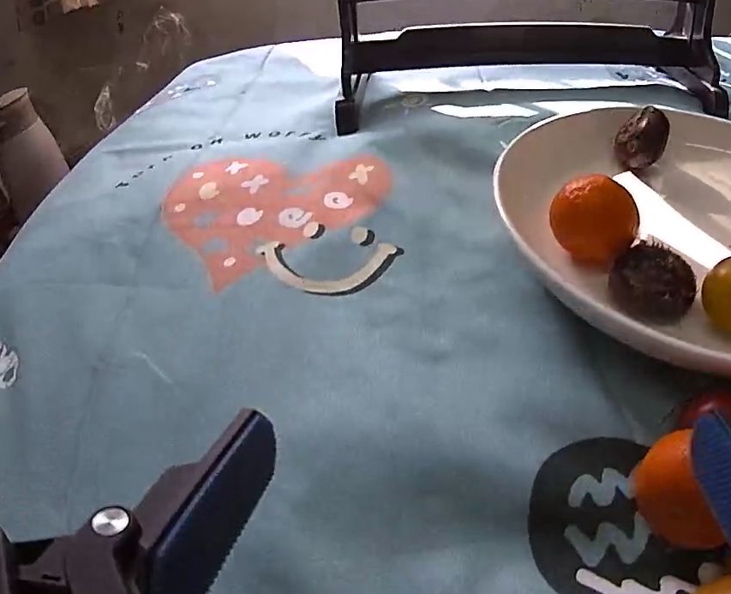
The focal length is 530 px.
Depth ordering question: the point at (x=220, y=275) in front of the point at (x=132, y=522) relative to the camera? Write 1 for yes and 0 for no.
0
Which of the point at (x=171, y=231) and the point at (x=323, y=480) is the camera farther from?
The point at (x=171, y=231).
Is the point at (x=703, y=577) more in the foreground than the point at (x=243, y=328)? Write 1 for yes and 0 for no.
1
Give the depth of the point at (x=209, y=399) relative to the camera. In cm, please.
Roughly 22.9 cm.
Determine the distance from the point at (x=209, y=399) to the point at (x=220, y=275). In cm, please.
Roughly 8.3 cm.
